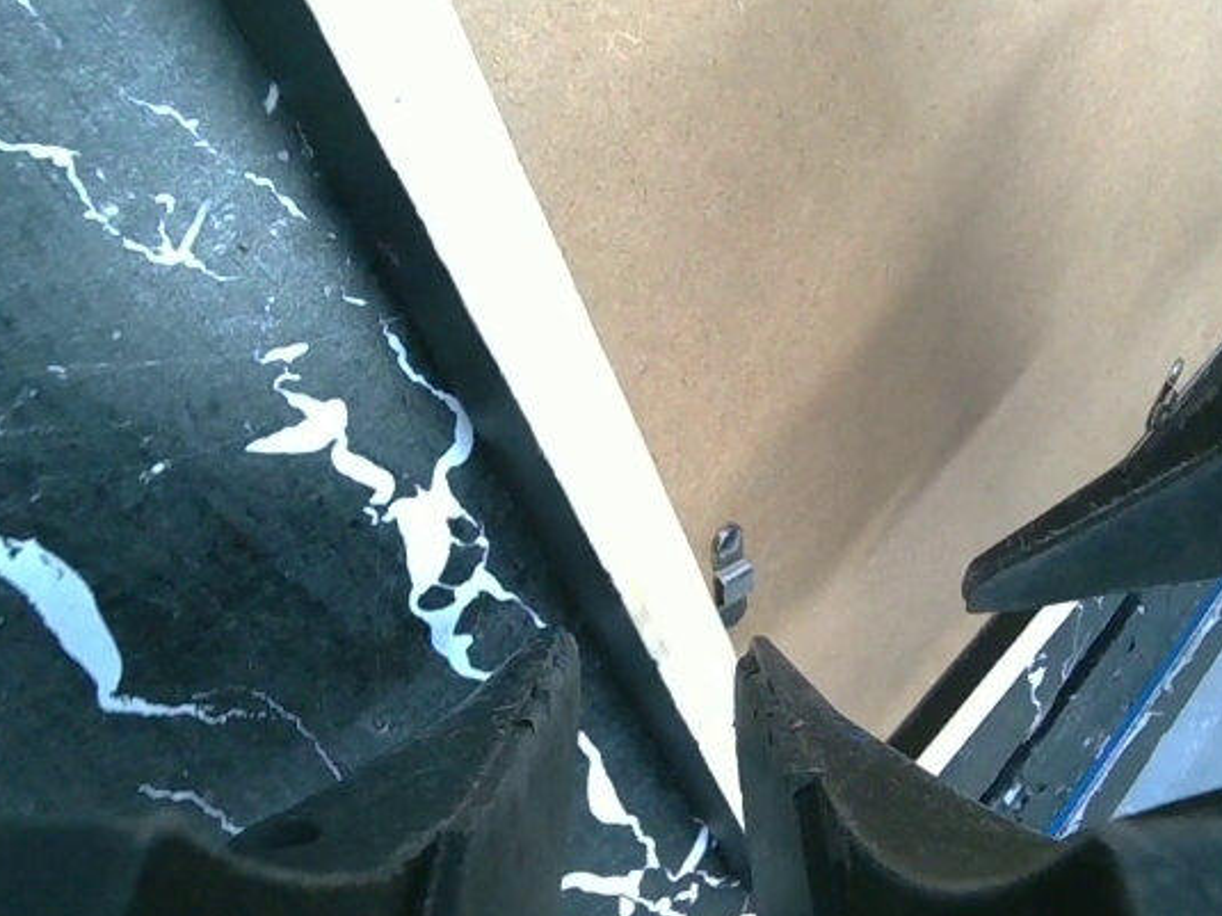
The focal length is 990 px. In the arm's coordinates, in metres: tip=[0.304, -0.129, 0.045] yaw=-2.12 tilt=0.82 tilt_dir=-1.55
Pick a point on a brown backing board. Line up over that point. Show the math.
Brown backing board: pixel (937, 197)
Going straight down, the gripper lands at: (548, 584)
Error right in the image: about 0.087 m
Error up in the image: about 0.055 m
Image right, in the arm's axes = (cos(yaw), sin(yaw)) = (cos(-2.12), sin(-2.12)) = (-0.522, -0.853)
Image up, in the arm's axes = (-sin(yaw), cos(yaw)) = (0.853, -0.522)
Move = error right * image right + error up * image up = 0.087 * (-0.522, -0.853) + 0.055 * (0.853, -0.522) = (0.002, -0.103) m
New position = tip + move = (0.304, -0.129) + (0.002, -0.103) = (0.306, -0.232) m
Distance to move = sqrt(0.002^2 + (-0.103)^2) = 0.103 m
Lined up to begin with (within 0.02 m)? 0.103 >= 0.02, so no
